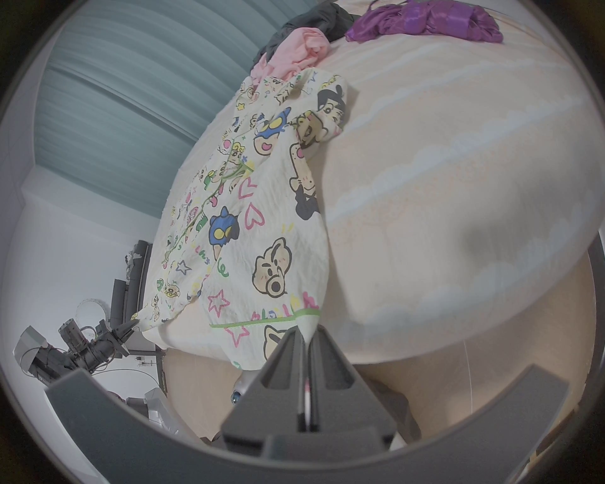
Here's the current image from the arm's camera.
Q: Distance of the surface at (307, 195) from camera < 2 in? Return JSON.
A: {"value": false}
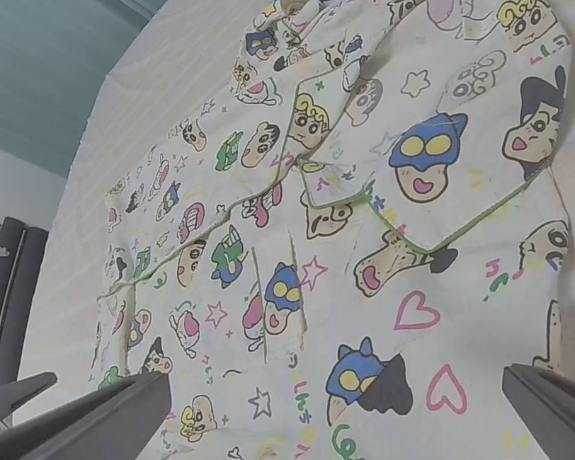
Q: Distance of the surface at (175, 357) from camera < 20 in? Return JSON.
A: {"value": true}
